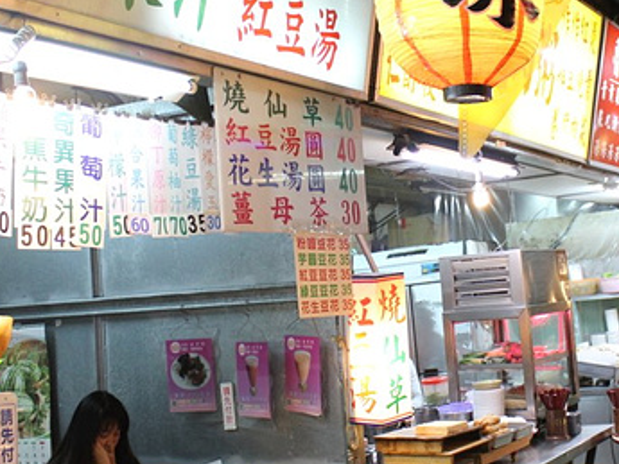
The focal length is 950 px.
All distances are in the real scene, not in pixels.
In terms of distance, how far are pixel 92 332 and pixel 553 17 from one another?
3797 millimetres

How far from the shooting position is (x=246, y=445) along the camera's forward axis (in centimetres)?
614

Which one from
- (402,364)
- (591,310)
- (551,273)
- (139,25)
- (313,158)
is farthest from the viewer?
(591,310)

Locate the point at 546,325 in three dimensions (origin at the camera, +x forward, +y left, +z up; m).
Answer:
(9.22, -2.33, -0.92)

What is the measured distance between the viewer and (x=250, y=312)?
241 inches

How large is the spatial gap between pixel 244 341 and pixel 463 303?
7.95ft

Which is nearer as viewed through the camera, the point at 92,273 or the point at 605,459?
the point at 92,273

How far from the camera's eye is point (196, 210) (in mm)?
5035

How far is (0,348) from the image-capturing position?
11.1 ft

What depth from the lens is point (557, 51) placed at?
8503 millimetres

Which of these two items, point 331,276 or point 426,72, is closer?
point 426,72

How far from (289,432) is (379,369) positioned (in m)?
0.68

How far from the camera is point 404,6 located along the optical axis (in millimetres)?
4303

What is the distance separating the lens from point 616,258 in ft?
42.0

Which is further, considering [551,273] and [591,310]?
[591,310]

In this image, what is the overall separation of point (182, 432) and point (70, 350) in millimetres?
1110

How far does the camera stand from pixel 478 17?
419cm

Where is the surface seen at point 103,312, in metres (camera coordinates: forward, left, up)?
(6.75, 1.42, -0.55)

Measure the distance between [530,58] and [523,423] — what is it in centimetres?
345

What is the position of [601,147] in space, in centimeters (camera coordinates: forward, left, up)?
(983, -309, 89)

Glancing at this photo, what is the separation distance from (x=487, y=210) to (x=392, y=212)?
5.55 ft

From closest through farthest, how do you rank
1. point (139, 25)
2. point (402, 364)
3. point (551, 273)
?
point (139, 25) → point (402, 364) → point (551, 273)

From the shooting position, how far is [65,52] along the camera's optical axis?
13.1ft
